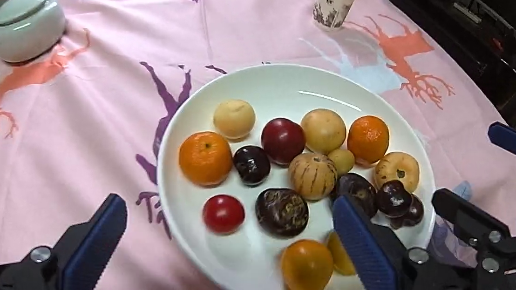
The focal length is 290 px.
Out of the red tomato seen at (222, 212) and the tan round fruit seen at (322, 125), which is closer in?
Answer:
The red tomato.
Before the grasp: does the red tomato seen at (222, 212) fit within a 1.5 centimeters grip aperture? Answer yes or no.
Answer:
No.
